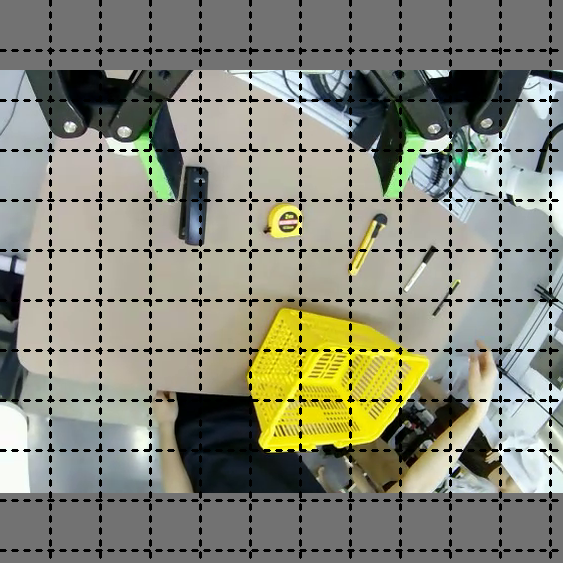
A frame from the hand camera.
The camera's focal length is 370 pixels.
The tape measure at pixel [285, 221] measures sixty-one millimetres across.
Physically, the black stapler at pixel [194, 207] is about one hundred eighteen millimetres in length.
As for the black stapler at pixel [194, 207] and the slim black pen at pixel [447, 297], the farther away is the slim black pen.
